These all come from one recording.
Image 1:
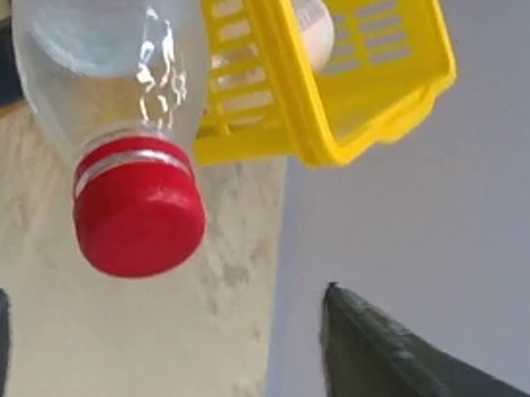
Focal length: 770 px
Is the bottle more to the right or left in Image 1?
Left.
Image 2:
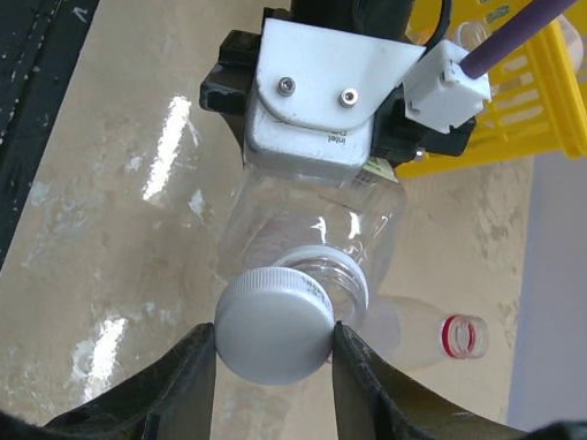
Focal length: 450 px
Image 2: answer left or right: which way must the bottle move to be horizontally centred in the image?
Left.
